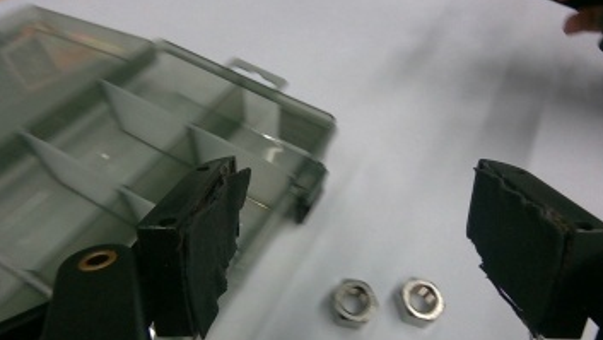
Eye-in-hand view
> Could you tell me the width of the hex nut at pixel [354, 303]? Tell me briefly.
Looks like 2.3 centimetres.
